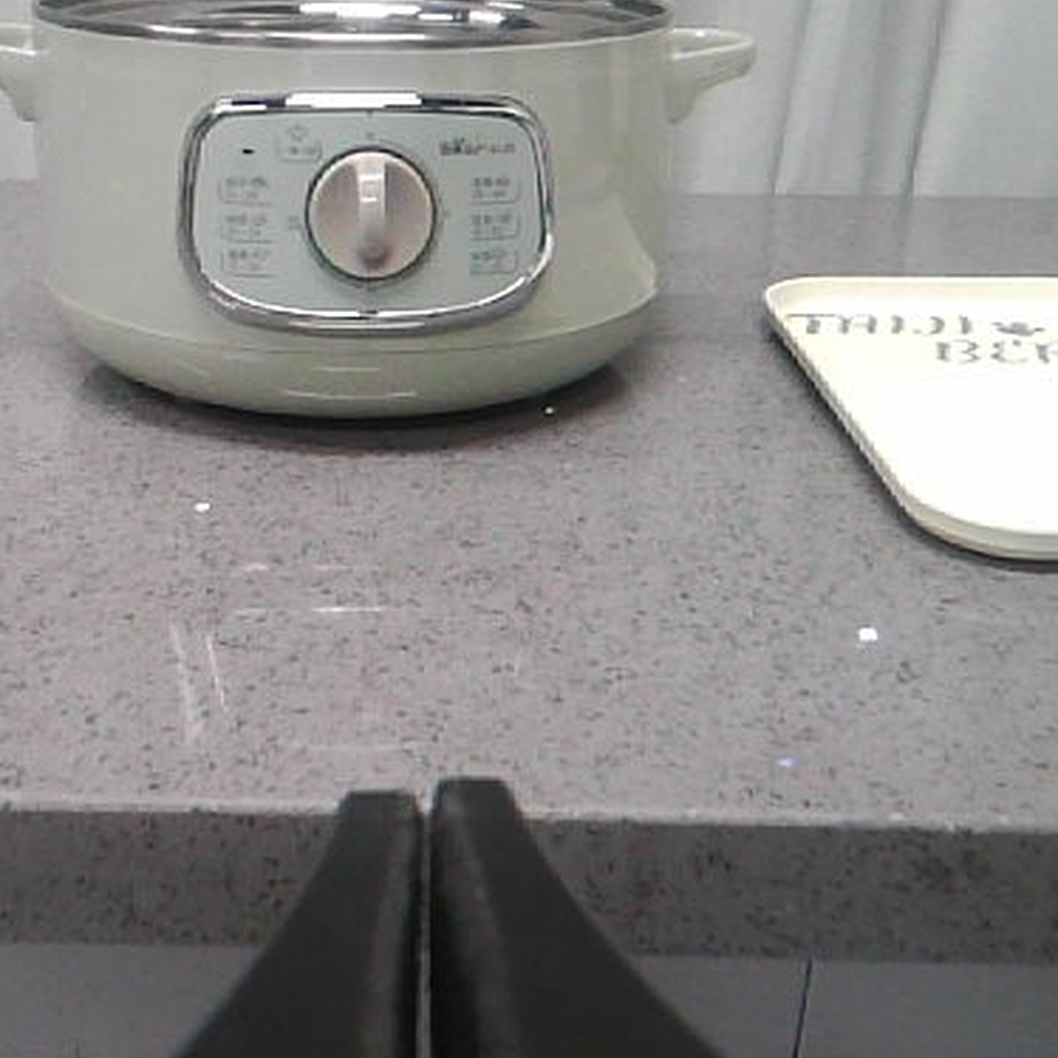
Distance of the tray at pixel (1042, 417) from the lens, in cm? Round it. It's about 51 centimeters away.
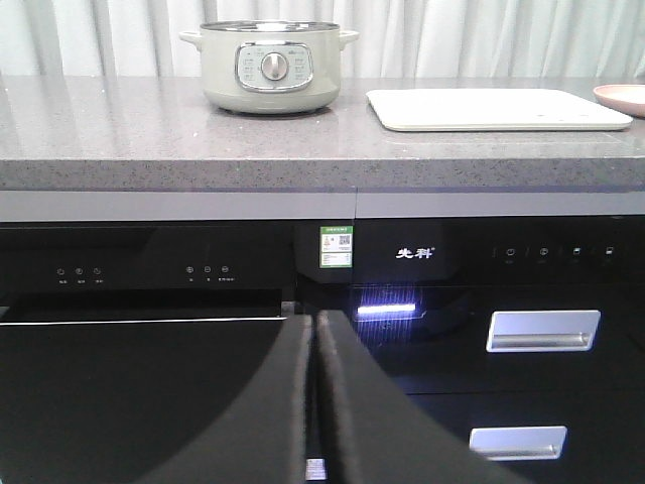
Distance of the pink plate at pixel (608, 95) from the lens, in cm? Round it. It's about 92 centimeters away.
